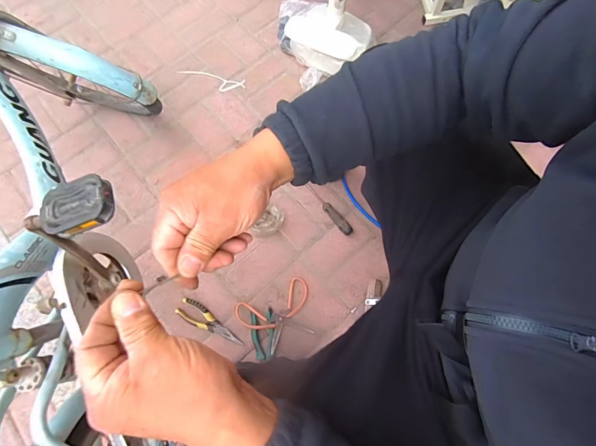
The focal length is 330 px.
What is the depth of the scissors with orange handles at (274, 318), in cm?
85.5
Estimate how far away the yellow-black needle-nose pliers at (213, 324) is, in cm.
85.7
